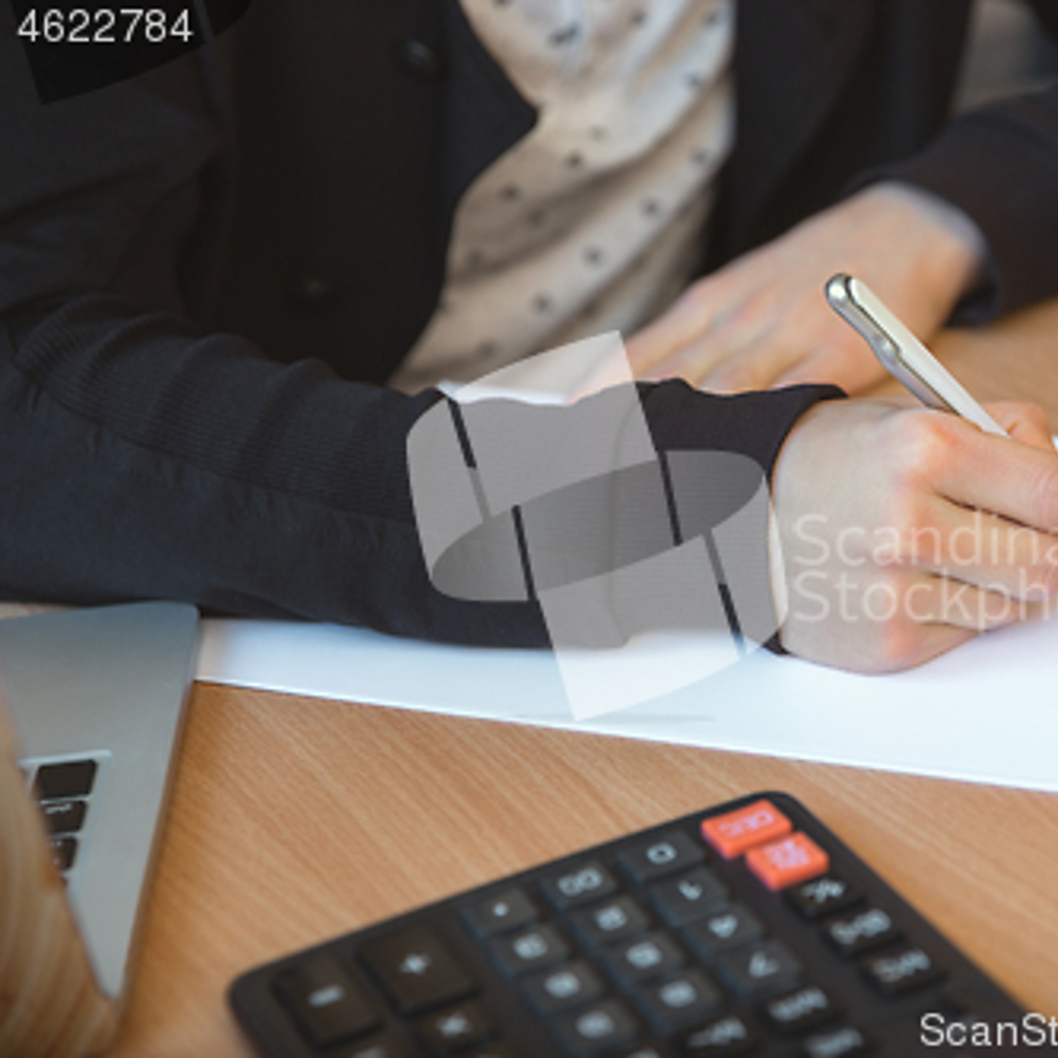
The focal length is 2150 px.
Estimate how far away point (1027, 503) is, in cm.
61.0
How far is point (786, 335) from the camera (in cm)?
78.5
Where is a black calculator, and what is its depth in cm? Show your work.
Position in the image: (646, 961)
Edge pixels: (233, 986), (970, 961)
Apparent size = √((970 − 233)² + (986 − 961)²) = 737 px
True size ≈ 17.0 cm
Distance = focal length × true size / apparent size = 2150 × 17.0 / 737 = 49.6 cm
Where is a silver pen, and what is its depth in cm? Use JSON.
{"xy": [916, 366], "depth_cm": 62.0}
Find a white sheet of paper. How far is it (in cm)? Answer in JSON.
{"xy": [808, 706], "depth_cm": 59.6}
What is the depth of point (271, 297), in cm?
86.1
